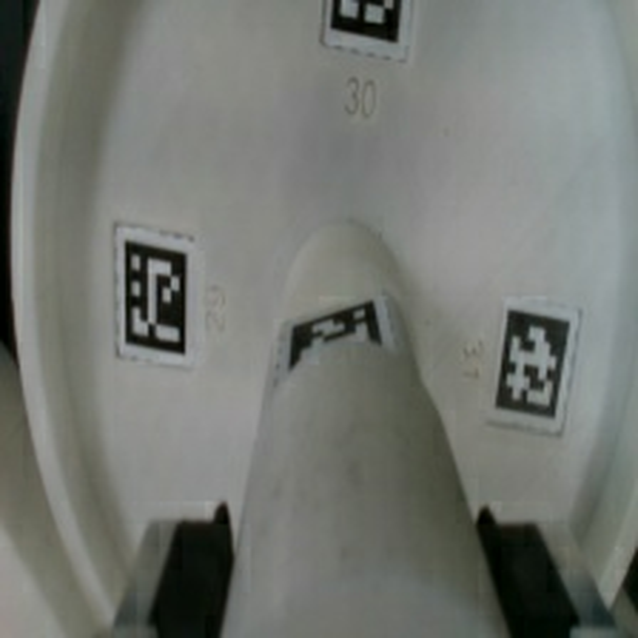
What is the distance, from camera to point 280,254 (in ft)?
0.469

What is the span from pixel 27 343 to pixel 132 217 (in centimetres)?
3.7

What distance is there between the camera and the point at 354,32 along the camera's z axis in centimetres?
13.1

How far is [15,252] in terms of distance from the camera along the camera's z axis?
0.433 feet

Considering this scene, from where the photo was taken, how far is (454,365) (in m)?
0.148

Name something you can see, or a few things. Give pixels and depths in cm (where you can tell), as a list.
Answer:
- cylinder [357,457]
- disc [115,172]: 14.0 cm

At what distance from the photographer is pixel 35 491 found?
0.151 meters

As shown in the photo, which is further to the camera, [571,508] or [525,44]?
[571,508]

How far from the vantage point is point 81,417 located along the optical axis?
15.2cm

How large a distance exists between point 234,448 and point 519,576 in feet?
0.333

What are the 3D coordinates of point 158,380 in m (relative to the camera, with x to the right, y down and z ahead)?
(-0.056, 0.013, 0.151)

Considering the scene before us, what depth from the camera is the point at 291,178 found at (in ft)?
0.455

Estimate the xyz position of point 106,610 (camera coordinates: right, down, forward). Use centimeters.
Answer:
(-7.4, 5.7, 15.4)

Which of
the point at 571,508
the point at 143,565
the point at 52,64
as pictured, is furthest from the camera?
the point at 571,508

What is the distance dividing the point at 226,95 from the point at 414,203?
0.197 feet

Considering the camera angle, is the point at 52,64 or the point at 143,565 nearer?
the point at 143,565

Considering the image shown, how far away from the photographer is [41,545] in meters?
0.147
